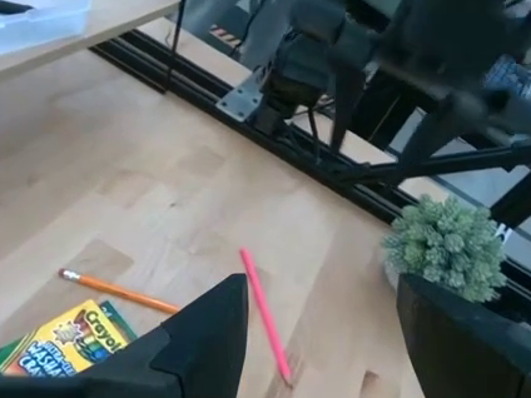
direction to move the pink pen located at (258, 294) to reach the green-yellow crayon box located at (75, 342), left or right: left
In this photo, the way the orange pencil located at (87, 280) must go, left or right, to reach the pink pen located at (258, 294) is right.
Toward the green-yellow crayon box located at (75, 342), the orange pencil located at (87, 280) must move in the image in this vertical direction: down.
